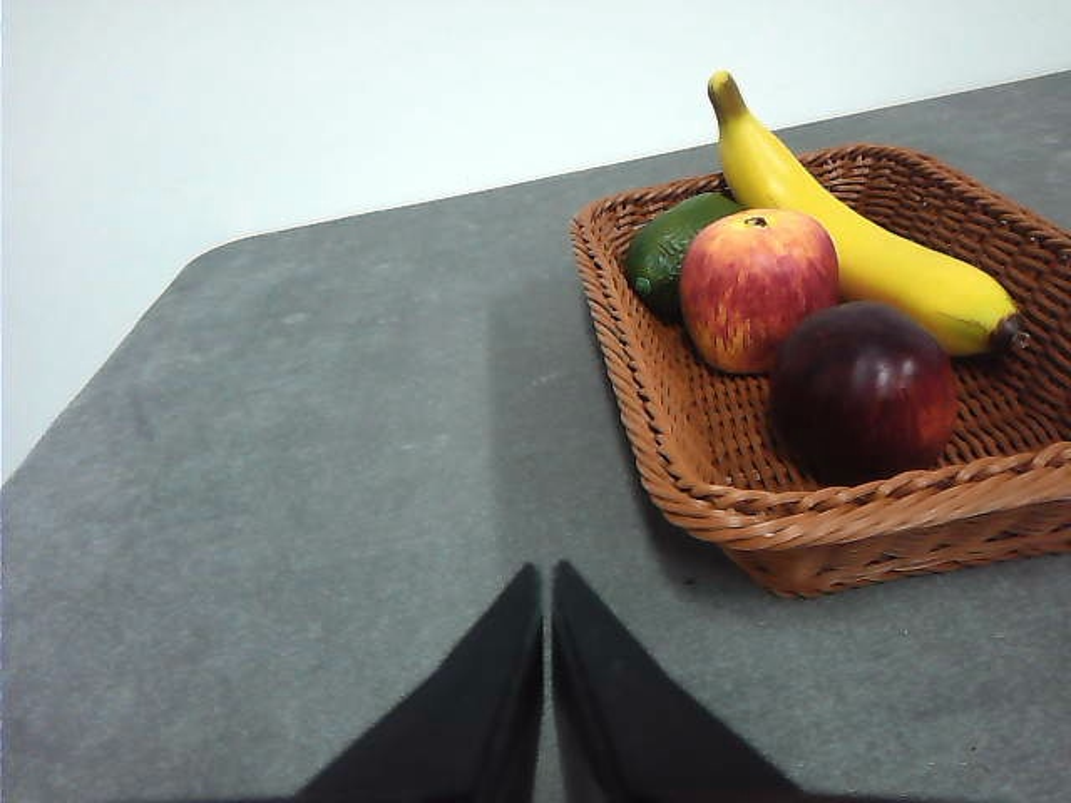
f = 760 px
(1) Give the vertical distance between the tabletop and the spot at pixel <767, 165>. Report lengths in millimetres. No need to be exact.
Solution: 77 mm
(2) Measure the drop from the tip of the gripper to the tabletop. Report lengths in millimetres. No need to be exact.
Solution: 116 mm
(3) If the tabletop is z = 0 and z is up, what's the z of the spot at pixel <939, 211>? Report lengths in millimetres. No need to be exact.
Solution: 47 mm
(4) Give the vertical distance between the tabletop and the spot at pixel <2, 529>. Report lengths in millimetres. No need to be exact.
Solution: 0 mm
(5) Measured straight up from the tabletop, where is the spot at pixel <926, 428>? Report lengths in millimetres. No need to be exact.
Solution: 44 mm
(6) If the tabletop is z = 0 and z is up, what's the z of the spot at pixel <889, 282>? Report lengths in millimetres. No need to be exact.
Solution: 44 mm
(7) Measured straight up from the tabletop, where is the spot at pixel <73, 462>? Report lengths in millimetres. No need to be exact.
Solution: 0 mm
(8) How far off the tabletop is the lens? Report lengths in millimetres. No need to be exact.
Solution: 206 mm
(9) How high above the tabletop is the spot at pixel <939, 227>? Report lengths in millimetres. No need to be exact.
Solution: 40 mm
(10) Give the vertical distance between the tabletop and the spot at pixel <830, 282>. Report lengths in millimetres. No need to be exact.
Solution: 54 mm
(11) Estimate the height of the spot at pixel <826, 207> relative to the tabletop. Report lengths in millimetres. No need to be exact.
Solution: 59 mm
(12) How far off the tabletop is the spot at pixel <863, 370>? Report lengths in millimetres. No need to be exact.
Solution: 64 mm
